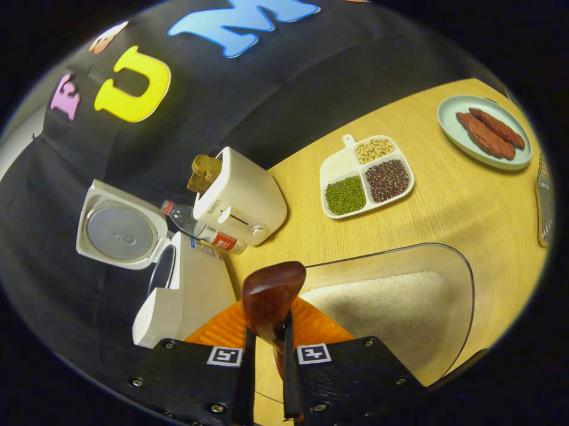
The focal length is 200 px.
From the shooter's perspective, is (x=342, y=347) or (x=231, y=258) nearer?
(x=342, y=347)

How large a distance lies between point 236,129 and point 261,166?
16.6cm

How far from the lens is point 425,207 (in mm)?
209

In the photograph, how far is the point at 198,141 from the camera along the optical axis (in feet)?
1.71

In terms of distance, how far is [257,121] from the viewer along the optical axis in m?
0.48

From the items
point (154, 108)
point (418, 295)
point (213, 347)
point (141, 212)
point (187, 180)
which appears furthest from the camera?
point (187, 180)

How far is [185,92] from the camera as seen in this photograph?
14.99 inches

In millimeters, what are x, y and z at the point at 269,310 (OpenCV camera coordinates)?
(-6, 53, 81)

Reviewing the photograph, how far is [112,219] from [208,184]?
0.25 meters

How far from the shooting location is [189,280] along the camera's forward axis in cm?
25.5

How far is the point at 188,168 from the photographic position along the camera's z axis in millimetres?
599

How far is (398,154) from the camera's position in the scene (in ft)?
0.87

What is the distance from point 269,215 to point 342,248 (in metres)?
0.15

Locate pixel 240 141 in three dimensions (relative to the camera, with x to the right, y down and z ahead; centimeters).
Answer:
(-12.9, -25.0, 53.3)

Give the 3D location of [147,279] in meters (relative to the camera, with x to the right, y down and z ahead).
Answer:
(-0.773, 0.433, 0.814)

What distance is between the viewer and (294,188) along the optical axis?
0.43 metres

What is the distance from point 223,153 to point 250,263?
0.29 metres

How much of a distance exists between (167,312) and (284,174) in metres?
0.45

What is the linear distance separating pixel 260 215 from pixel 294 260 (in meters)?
0.11

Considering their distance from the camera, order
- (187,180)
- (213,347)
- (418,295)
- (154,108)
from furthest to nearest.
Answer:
(187,180), (154,108), (418,295), (213,347)

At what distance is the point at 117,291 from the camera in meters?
0.76

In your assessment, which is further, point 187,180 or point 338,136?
point 187,180

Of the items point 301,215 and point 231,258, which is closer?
point 301,215
